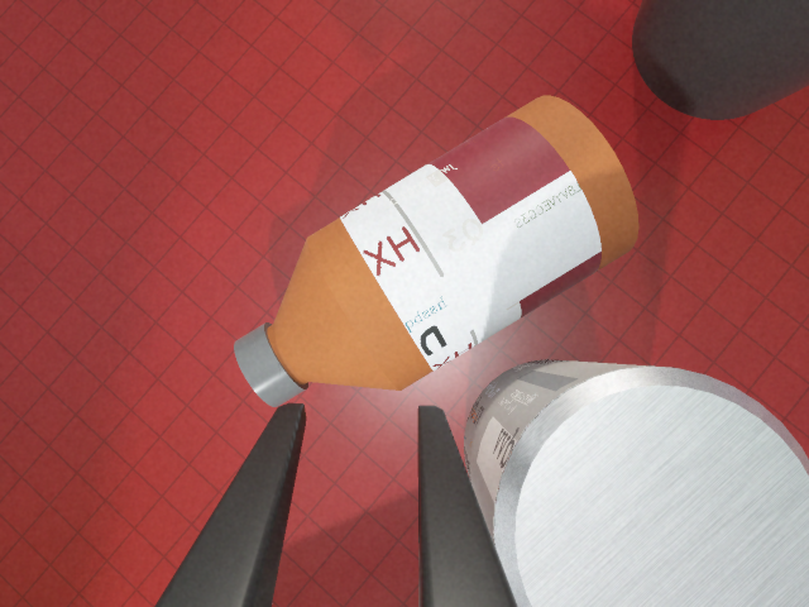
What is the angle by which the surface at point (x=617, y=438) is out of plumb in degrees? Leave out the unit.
90
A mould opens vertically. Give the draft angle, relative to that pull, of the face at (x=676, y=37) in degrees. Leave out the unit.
6
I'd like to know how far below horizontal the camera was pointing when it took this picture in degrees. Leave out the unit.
84
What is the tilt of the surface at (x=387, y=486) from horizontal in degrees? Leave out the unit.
0
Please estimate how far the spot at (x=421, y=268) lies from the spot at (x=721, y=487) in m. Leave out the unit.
0.095
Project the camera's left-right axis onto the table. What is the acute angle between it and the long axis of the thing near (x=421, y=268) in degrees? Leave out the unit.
31
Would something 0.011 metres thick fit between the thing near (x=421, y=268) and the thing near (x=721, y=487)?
yes
